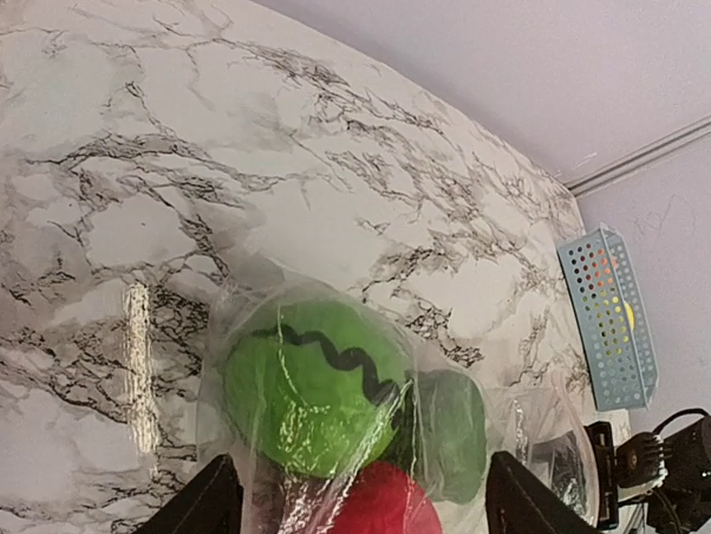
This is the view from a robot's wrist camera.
**Camera-to-pixel (698, 326) range?**
~59.1 cm

**Depth to pixel (129, 436), please.**
~14.7 cm

**Depth check: which is nearer the camera, pixel (470, 1) or pixel (65, 377)?**
pixel (65, 377)

**Tell me the distance from the camera to pixel (372, 357).**
~15.3 cm

